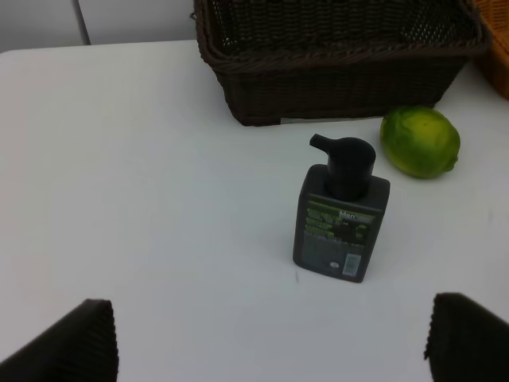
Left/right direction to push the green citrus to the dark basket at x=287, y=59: left.
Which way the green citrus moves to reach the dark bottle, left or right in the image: left.
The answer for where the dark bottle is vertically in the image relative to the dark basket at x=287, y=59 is down.
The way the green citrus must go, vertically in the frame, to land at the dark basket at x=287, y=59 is up.
